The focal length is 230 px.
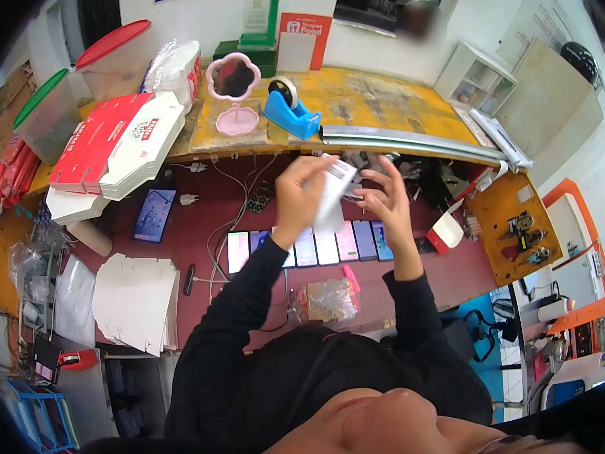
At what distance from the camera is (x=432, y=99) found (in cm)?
69.9

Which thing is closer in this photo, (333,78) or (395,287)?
(395,287)

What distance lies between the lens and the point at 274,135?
48.9cm

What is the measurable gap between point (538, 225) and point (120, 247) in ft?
5.749

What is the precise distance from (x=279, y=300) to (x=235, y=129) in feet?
1.748

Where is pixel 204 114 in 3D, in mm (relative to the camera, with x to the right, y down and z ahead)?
(-256, -288, 511)

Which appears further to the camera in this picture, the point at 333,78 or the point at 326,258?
the point at 326,258

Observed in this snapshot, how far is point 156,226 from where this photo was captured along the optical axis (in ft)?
2.610

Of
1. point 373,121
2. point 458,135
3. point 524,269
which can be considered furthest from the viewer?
point 524,269

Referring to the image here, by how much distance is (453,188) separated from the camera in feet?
3.143

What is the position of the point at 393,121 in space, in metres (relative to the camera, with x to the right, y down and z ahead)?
(0.252, -0.301, 0.572)

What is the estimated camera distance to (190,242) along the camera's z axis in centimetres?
78.5

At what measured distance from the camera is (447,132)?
61.6cm

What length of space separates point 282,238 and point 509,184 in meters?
1.083

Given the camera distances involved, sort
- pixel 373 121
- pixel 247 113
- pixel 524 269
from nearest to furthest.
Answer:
pixel 247 113
pixel 373 121
pixel 524 269

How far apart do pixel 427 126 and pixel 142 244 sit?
1104 mm

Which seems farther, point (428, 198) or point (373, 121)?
point (428, 198)

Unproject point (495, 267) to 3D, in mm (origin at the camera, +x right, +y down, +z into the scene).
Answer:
(956, 197, 853)

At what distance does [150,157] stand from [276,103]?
289 millimetres

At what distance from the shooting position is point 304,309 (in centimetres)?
68.1

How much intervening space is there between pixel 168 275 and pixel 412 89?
1086 millimetres

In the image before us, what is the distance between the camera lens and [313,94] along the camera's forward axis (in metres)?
0.583

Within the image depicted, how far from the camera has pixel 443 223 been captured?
883 millimetres
